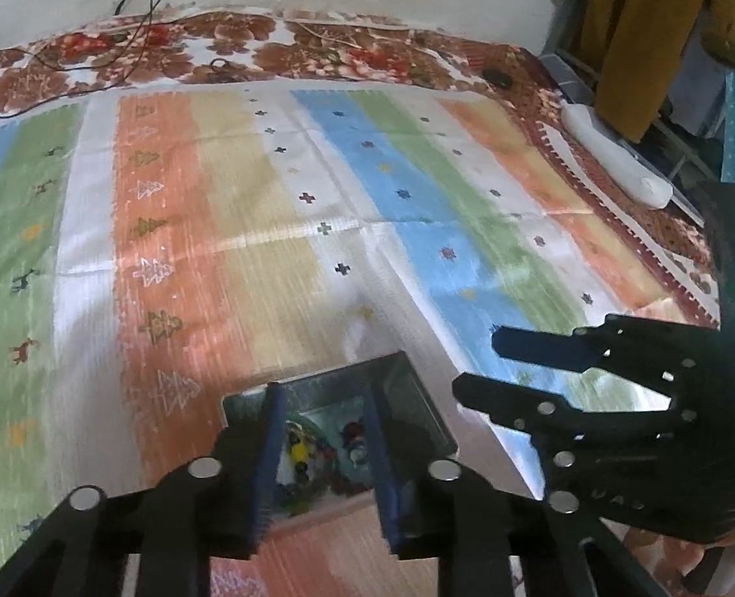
Depth to the floral bedsheet at (252, 46), please. [millimeters]
Answer:
726 mm
What distance separates the tin at (408, 390) from the camera? [millimeters]
Answer:
292 mm
Tell me how far it is between the tin at (408, 390) and the floral bedsheet at (252, 46). [millimeters]
Answer:
809 mm
Can you tell how far the surface at (367, 368) is from the camera? [millimeters]
Answer:
287 mm
